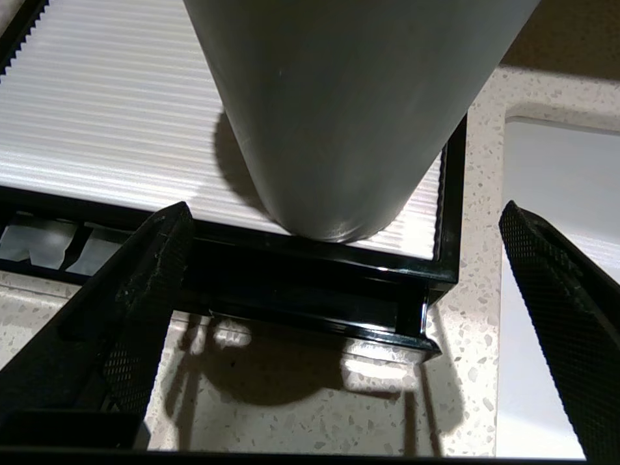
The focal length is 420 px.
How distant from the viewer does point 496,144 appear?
0.814ft

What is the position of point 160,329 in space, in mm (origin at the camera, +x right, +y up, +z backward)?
(-37, -24, -105)

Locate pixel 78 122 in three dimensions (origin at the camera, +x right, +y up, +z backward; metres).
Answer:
(-0.096, 0.046, -0.177)

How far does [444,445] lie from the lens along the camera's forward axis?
18.4 centimetres

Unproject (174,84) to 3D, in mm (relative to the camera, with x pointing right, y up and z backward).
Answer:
(-59, 64, -184)

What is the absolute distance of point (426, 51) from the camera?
6.6 centimetres

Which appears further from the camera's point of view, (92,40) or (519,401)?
(519,401)

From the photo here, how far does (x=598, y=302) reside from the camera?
0.092 m

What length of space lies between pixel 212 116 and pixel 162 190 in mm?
38

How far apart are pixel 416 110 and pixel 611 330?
0.059 meters

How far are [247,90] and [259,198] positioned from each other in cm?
7.7

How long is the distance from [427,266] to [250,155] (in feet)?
0.233

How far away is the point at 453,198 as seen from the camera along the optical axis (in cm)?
15.5

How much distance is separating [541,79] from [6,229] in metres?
0.311

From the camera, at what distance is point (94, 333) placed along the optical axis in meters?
0.083

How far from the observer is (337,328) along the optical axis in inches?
5.97

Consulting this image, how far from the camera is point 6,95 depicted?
7.24 inches

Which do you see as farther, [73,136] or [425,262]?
[73,136]

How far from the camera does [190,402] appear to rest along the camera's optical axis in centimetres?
19.4

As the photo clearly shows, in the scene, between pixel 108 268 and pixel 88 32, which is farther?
pixel 88 32

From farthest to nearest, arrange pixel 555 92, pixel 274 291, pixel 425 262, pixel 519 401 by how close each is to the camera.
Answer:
pixel 519 401
pixel 555 92
pixel 274 291
pixel 425 262

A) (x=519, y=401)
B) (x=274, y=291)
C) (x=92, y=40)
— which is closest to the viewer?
(x=274, y=291)

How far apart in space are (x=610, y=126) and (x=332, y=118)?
262 mm
